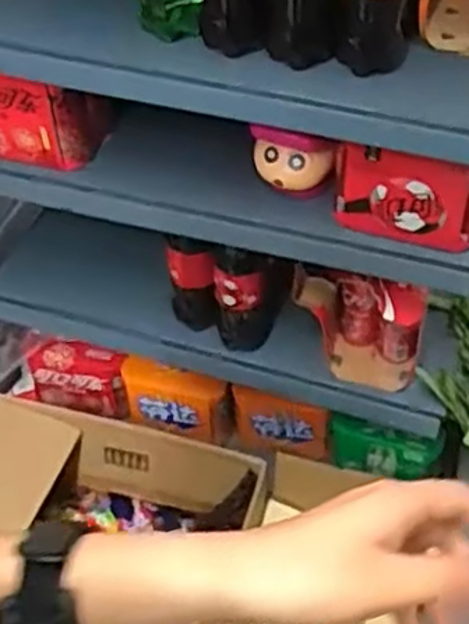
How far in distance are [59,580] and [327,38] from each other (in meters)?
0.608

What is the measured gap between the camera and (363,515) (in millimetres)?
384

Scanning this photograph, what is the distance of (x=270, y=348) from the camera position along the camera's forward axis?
1201mm

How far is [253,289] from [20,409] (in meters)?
0.465

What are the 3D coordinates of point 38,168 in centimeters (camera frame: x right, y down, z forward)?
(-23.4, -17.5, 103.6)

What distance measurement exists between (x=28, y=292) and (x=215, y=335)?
0.923ft

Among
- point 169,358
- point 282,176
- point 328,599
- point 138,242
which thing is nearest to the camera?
point 328,599

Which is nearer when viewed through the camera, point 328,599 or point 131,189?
point 328,599

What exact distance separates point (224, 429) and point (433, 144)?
0.702 meters

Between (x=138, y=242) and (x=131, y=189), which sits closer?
(x=131, y=189)

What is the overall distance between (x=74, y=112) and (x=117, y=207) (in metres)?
0.124

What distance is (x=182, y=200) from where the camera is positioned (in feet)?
3.360

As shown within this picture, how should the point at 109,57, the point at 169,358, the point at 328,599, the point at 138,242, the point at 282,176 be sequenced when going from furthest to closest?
the point at 169,358 > the point at 138,242 > the point at 282,176 > the point at 109,57 > the point at 328,599

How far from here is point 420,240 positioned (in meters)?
0.937

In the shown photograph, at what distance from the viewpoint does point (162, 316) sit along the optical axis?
122.7cm

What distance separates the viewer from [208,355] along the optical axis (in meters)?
1.241

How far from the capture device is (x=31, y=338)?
1392 mm

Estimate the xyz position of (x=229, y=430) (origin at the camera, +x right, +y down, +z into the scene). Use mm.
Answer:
(-4, 178, 1372)

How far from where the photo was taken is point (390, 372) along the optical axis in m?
1.165

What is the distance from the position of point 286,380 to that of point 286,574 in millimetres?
840

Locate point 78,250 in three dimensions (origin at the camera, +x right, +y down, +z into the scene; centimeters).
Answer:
(-21.4, -8.9, 121.2)

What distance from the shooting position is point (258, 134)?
37.33 inches

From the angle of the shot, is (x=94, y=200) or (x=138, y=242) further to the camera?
(x=138, y=242)
